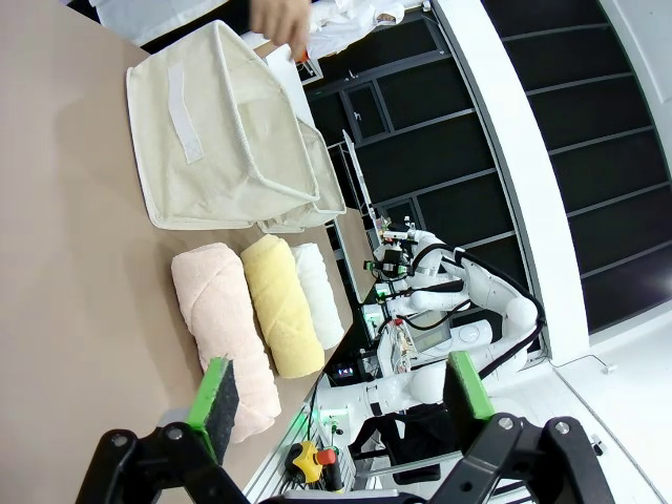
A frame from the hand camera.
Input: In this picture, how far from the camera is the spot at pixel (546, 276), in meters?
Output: ~3.766 meters
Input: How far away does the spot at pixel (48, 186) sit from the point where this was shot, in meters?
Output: ~0.254 meters
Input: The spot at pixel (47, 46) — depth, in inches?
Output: ~10.2 inches
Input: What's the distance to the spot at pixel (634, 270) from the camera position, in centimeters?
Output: ~347.2 centimeters
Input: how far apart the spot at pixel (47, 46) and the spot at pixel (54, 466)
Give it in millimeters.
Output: ~374 millimeters
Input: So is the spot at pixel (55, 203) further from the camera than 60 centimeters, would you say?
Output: no
